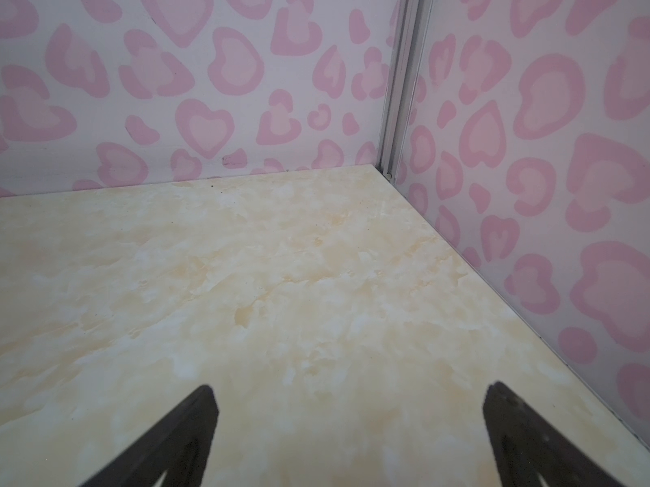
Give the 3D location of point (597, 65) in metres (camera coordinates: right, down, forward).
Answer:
(0.230, -0.141, 0.211)

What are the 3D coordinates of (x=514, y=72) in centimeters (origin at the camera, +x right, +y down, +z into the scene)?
(20.5, -17.3, 27.8)

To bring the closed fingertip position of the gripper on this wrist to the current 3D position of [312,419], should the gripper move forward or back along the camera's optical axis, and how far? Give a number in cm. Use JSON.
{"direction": "forward", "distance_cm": 8.5}

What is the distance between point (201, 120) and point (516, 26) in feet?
1.296

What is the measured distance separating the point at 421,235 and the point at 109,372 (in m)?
0.311

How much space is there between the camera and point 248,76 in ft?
1.258

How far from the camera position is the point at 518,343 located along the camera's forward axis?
0.727 feet

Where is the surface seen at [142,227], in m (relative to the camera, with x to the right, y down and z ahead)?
(-0.199, -0.017, 0.320)

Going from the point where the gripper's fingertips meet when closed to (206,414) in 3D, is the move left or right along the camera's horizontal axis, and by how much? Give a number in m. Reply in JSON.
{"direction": "left", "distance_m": 0.045}

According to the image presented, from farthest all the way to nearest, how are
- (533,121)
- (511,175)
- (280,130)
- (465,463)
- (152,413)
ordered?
(280,130) > (511,175) > (533,121) > (152,413) > (465,463)

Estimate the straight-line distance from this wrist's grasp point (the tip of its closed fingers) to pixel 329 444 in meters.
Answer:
0.099

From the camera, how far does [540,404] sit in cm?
18.4

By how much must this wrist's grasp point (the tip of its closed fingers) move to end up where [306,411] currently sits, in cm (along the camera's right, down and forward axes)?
(-1.9, 5.4, 8.9)

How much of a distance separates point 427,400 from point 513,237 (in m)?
0.220

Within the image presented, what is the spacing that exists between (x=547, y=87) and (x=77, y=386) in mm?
448

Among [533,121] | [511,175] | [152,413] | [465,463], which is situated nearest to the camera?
[465,463]

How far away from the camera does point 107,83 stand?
349 millimetres

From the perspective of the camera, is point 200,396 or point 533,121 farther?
point 533,121

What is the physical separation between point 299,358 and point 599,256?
27.8cm

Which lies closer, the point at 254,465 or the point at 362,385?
the point at 254,465

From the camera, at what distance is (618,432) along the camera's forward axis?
0.172 metres

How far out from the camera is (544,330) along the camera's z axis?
0.280 m

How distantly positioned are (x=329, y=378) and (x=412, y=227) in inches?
8.27

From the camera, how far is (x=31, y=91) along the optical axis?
0.336 metres

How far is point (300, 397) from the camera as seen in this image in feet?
0.621

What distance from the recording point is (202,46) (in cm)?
35.3

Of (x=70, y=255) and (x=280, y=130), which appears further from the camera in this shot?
(x=280, y=130)
